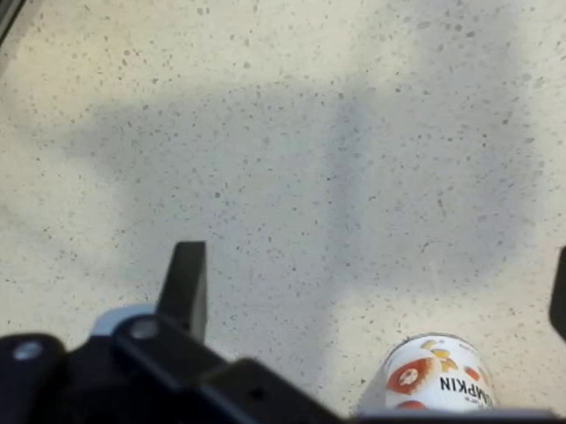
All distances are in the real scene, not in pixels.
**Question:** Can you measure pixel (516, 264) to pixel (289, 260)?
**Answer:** 153 mm.

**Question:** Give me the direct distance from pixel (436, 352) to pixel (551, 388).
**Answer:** 97 mm.

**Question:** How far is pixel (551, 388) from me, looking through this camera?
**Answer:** 471 mm.

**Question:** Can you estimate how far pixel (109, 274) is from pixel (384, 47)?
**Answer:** 260 mm.

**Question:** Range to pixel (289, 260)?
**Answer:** 463 mm.

